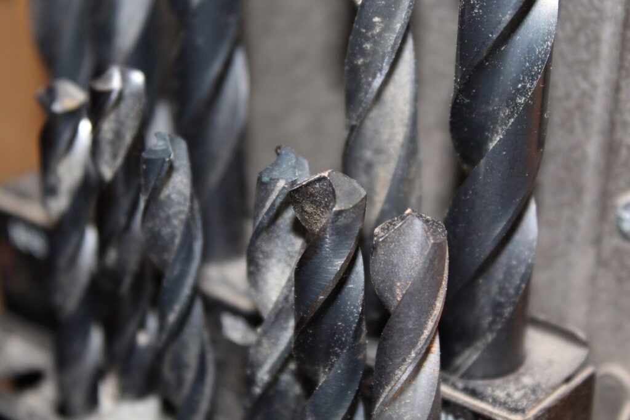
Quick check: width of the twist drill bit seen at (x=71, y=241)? Around 0.6 cm, I'd say.
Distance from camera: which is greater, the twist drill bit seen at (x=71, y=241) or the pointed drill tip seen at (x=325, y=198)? Probably the twist drill bit.
